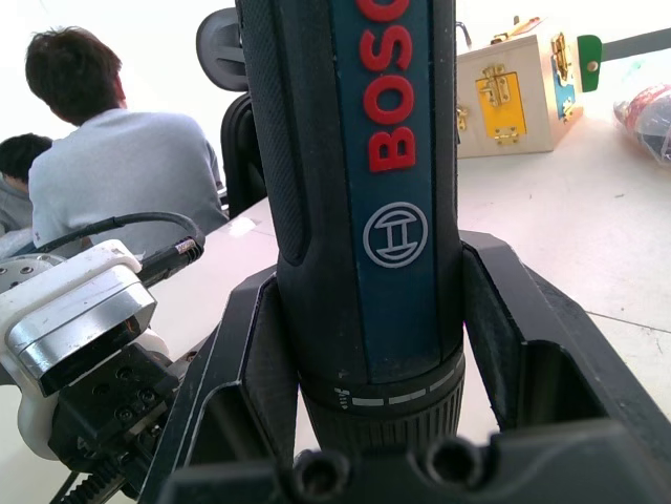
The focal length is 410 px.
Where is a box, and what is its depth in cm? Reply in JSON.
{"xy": [518, 84], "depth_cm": 46.1}
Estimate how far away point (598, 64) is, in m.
0.536
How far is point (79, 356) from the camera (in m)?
0.128
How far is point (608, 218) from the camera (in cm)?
34.0
